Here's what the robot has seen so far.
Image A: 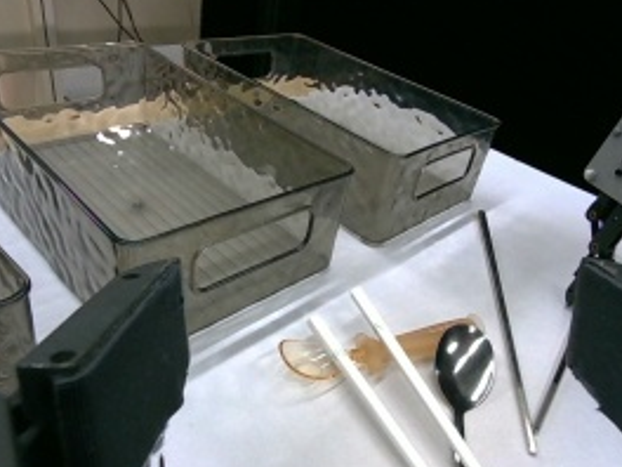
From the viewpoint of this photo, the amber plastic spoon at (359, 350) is 28.4 centimetres away.
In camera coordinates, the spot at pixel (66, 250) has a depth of 28.1 centimetres.
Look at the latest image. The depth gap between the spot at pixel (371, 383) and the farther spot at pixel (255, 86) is 14.5 centimetres.
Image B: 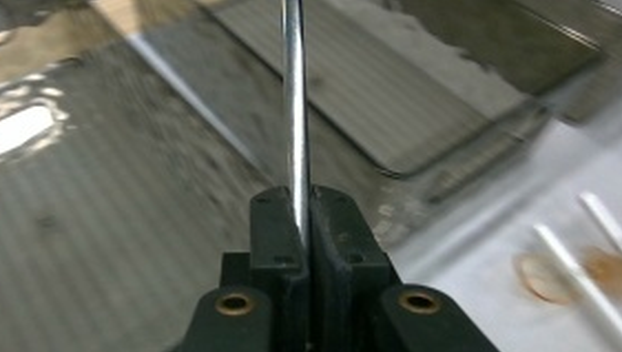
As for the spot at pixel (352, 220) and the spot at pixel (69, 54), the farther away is the spot at pixel (69, 54).
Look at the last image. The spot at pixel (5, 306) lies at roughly 21.4 centimetres from the camera.
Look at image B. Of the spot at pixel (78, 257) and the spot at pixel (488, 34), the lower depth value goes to the spot at pixel (78, 257).
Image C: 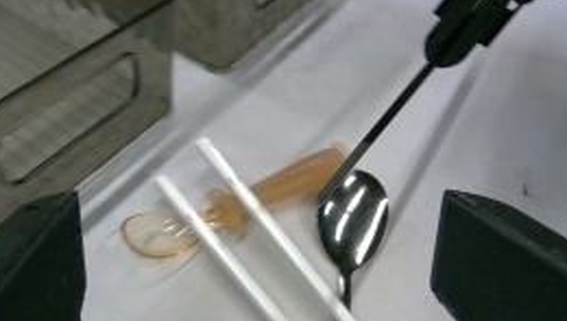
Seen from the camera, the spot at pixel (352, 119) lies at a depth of 30.7 centimetres.
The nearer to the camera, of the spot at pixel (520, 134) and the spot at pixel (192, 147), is the spot at pixel (192, 147).
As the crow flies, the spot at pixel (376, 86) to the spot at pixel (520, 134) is 9.4 centimetres.
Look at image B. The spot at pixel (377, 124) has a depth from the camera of 32.0 centimetres.
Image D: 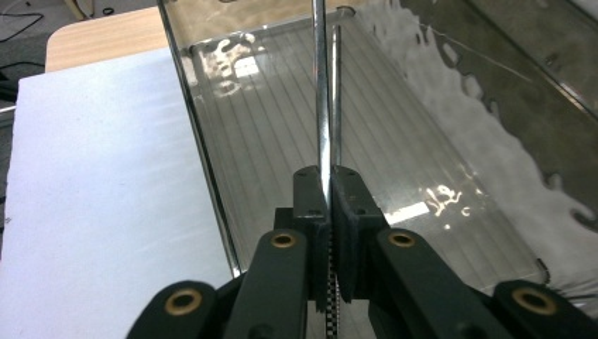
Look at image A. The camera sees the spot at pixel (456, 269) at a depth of 37.8 centimetres.
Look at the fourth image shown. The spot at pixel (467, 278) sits 16.3 centimetres from the camera.
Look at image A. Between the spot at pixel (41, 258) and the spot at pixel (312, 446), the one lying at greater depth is the spot at pixel (41, 258).
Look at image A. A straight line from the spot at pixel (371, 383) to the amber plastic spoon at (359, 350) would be 1.9 centimetres long.
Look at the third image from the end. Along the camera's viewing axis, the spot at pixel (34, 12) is 29.4 centimetres out.
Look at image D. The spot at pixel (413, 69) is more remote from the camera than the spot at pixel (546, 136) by 7.7 centimetres.
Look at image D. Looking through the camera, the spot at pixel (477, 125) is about 17.8 centimetres away.
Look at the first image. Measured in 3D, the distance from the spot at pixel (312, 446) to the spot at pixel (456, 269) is 19.1 centimetres.
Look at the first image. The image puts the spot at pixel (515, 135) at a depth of 97.2 centimetres.
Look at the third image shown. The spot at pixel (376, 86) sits 33.3 centimetres from the camera.
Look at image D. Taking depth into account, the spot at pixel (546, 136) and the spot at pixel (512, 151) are 2.2 centimetres apart.
